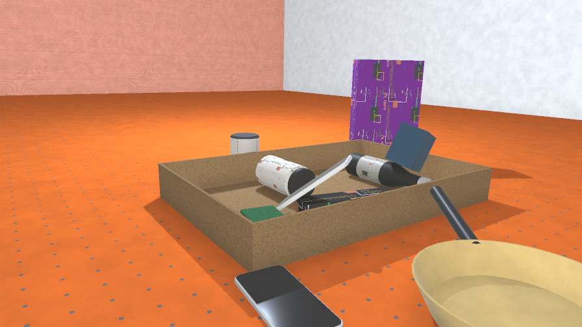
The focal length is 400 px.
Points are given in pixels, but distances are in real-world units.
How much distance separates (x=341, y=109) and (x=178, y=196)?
216.1cm

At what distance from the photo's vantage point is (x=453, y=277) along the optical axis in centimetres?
54.0

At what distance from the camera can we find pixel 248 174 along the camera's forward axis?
97.3cm

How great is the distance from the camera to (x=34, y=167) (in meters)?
1.084

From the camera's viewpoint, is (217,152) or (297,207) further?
(217,152)

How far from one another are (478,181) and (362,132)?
1.367ft

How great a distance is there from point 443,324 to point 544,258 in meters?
0.212

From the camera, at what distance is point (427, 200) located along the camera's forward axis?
747 mm

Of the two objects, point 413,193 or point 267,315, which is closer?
point 267,315

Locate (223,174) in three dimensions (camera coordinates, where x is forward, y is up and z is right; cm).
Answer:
(93.2, -2.7, -15.9)

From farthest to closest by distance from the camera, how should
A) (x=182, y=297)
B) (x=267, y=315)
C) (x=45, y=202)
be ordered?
(x=45, y=202) > (x=182, y=297) > (x=267, y=315)

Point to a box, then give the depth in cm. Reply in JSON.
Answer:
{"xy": [384, 98], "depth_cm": 117.5}

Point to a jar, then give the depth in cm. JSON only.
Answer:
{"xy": [283, 175], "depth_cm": 83.6}

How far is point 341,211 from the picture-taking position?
619 mm

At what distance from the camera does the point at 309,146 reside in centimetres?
106.6

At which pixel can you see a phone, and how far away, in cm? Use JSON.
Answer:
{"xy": [315, 182], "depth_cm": 68.2}

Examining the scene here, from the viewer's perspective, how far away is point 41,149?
130.4 centimetres

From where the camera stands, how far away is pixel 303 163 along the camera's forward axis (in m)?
1.067

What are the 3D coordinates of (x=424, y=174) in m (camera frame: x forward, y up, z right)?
(1.005, -0.027, 0.338)

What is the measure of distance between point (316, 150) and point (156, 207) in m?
0.463
